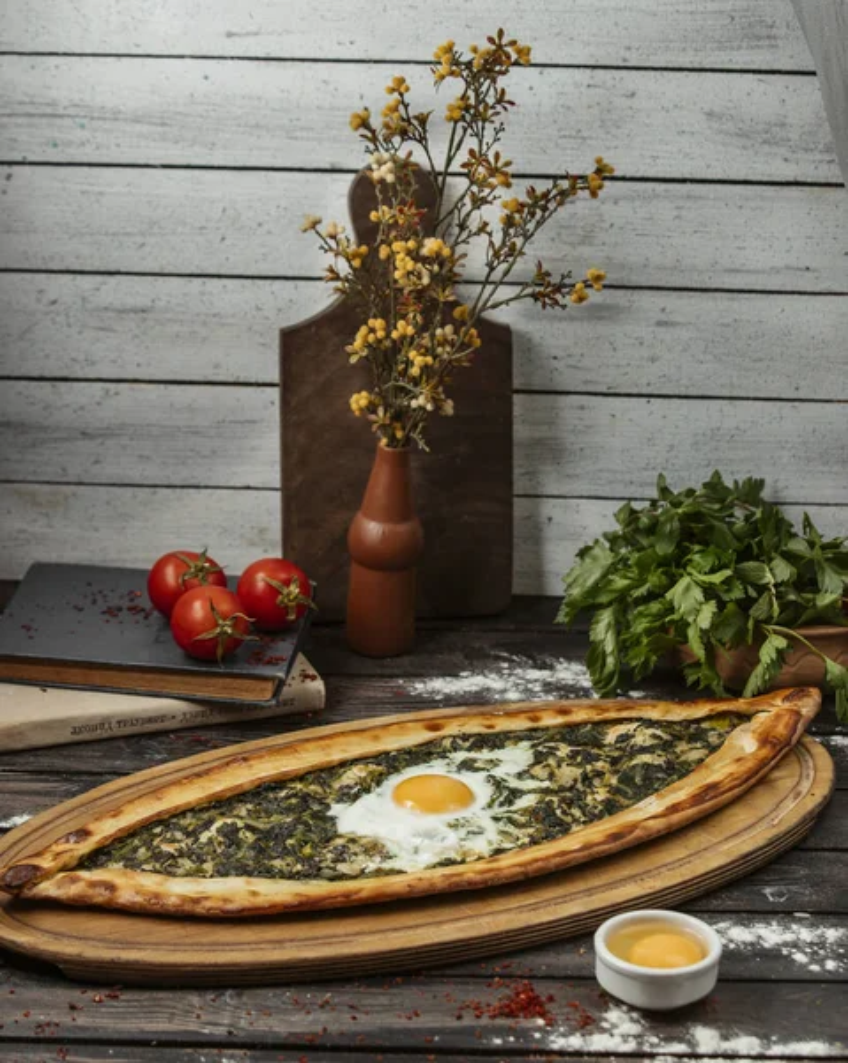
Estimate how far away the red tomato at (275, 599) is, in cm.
237.3
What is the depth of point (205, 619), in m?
2.25
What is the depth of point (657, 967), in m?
1.55
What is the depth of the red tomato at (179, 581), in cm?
239.8
